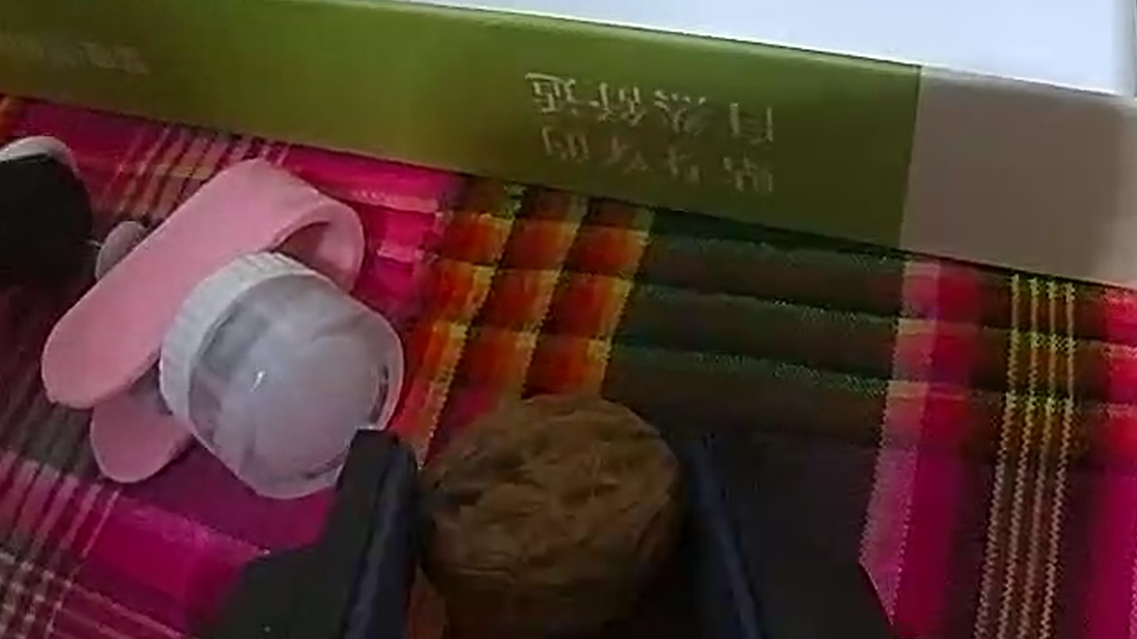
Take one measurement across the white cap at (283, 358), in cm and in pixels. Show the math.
Physical span ≈ 2.5 cm
Edges: (206, 450), (341, 291)
Span in pixels = sqrt((341 - 206)^2 + (450 - 291)^2) = 209 px
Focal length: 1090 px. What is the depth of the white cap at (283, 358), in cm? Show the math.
Distance = focal length * physical span / span in pixels = 1090 * 2.5 / 209 = 13.0 cm
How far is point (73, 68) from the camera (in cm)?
18.3
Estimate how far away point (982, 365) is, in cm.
13.0
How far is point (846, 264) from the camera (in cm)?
14.3
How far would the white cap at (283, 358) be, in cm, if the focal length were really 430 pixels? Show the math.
Distance = focal length * physical span / span in pixels = 430 * 2.5 / 209 = 5.1 cm
